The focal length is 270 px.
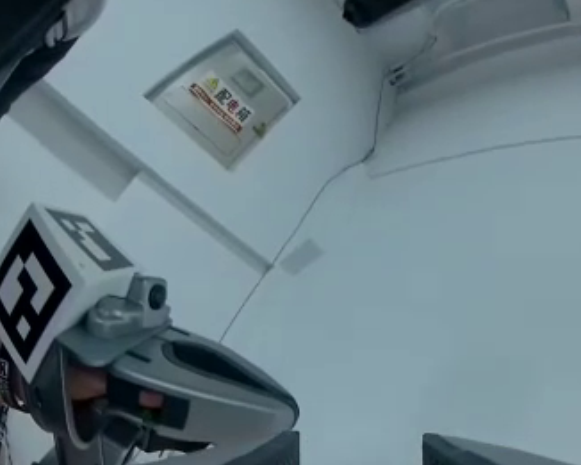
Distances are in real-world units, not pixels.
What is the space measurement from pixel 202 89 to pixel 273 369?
1.211m

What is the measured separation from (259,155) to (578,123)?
1.284m

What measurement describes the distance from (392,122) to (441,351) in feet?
5.386

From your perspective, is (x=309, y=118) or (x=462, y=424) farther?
(x=309, y=118)

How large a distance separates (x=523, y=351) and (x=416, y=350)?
0.259 m

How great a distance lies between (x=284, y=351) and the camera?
37.74 inches

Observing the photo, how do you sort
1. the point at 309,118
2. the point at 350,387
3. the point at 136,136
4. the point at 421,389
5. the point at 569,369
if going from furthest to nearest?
the point at 309,118
the point at 136,136
the point at 350,387
the point at 421,389
the point at 569,369

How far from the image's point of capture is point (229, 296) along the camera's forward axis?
3.821ft

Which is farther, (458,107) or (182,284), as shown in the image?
(458,107)

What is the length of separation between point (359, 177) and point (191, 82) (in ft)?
2.976

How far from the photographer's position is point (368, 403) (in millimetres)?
564

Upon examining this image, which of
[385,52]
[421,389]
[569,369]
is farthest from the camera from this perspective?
[385,52]

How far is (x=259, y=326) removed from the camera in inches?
46.02

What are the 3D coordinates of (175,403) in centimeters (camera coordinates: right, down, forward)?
(-6.5, 8.5, 12.3)

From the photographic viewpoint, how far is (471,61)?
136.9 centimetres

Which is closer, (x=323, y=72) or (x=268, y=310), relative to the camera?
(x=268, y=310)

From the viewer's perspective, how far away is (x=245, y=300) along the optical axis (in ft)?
3.915

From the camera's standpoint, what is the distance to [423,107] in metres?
1.570

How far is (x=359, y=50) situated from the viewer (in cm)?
166.5

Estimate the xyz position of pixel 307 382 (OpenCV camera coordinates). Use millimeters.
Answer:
(39, 470, 769)

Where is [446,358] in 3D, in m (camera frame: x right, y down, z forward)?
(0.351, 0.281, 0.495)

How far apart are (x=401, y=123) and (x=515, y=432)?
1.719 m

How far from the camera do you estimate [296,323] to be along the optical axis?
1.019 metres
